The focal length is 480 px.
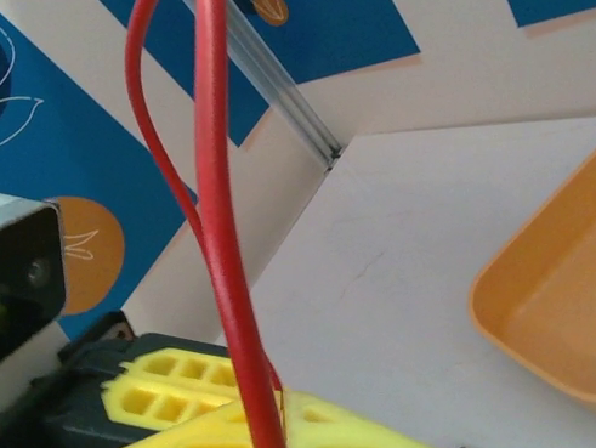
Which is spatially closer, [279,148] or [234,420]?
[234,420]

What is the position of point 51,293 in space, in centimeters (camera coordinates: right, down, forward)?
(-8.4, 2.3, 15.7)

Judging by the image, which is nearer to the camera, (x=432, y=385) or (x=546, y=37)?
(x=432, y=385)

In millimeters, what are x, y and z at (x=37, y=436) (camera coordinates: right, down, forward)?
(-77, 63, 134)

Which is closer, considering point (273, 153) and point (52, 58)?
point (52, 58)

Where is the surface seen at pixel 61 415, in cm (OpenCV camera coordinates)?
(-7.1, 5.7, 13.7)

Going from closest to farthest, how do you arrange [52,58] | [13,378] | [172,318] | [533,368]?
[13,378]
[533,368]
[52,58]
[172,318]

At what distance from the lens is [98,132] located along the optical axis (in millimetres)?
650

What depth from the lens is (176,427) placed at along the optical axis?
73 mm

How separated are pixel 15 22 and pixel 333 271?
20.13 inches

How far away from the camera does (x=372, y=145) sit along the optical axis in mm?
799

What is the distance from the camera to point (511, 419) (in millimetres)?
397

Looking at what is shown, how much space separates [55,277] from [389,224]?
53.3cm

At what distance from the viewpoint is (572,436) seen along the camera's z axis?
0.363 m

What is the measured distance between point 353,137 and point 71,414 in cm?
76.6

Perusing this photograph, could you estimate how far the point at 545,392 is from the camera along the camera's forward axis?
1.297 feet

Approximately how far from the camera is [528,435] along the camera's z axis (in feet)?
1.251

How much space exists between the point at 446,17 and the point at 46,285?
0.546 metres

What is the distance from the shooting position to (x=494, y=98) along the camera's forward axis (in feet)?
2.037

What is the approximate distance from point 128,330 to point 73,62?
0.542m

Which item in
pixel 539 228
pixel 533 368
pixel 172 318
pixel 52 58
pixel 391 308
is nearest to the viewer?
pixel 533 368

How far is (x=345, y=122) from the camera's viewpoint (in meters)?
0.831

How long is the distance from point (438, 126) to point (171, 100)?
1.307 feet
